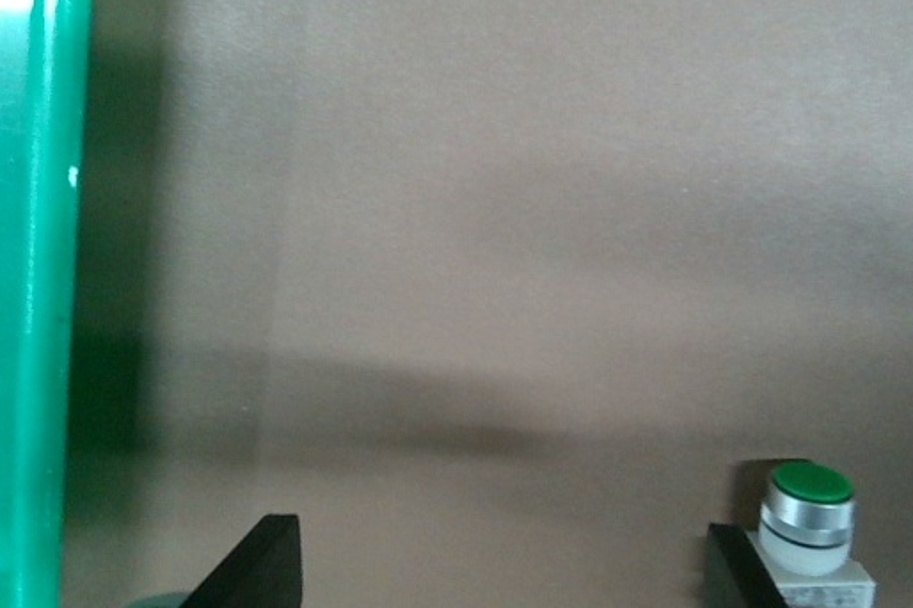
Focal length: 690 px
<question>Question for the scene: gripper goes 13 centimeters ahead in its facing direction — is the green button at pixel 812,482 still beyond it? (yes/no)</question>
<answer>No</answer>
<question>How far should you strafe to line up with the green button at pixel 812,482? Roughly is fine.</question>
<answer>Right by 9 centimeters</answer>
